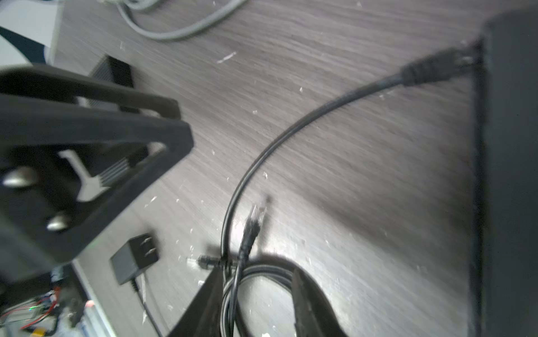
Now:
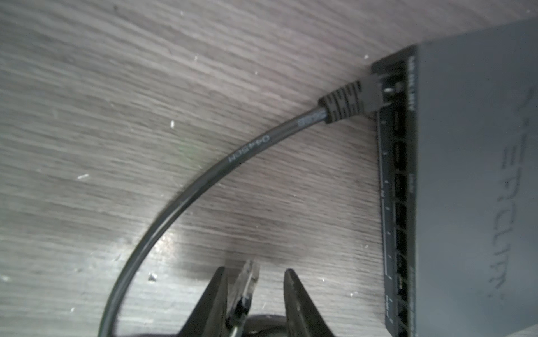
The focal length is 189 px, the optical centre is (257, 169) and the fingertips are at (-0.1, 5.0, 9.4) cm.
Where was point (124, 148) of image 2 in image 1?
[275, 100]
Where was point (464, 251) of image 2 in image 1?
out of view
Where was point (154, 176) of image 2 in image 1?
[284, 116]
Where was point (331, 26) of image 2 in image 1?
[429, 25]
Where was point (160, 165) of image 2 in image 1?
[288, 110]
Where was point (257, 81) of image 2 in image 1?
[358, 65]
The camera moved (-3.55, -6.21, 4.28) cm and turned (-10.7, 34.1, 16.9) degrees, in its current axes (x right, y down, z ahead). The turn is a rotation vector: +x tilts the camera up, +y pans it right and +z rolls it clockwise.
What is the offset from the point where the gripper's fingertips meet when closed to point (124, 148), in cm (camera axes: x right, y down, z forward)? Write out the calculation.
In image 1: (275, 100)
Lens distortion: small, but non-square pixels can throw off triangulation
Estimated depth ~ 8.0 cm
Right of the camera = (x - centre x) * depth / focal length = (124 - 257) * 8.0 / 189 = -5.6 cm
Down from the camera = (y - centre y) * depth / focal length = (148 - 169) * 8.0 / 189 = -0.9 cm
Offset = (right, down, depth) - fingertips = (-5.6, -0.9, 8.0) - (-0.1, 5.0, 9.4) = (-5.5, -5.9, -1.4) cm
Between the fingers? no
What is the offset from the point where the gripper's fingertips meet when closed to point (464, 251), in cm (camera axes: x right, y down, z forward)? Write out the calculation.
In image 1: out of view, so can't triangulate
Estimated depth ~ 9.2 cm
Right of the camera ~ 10.1 cm
Down from the camera ~ 3.7 cm
Offset = (right, down, depth) - fingertips = (10.1, 3.7, 9.2) - (-0.1, 5.0, 9.4) = (10.2, -1.3, -0.2) cm
Between the fingers? no
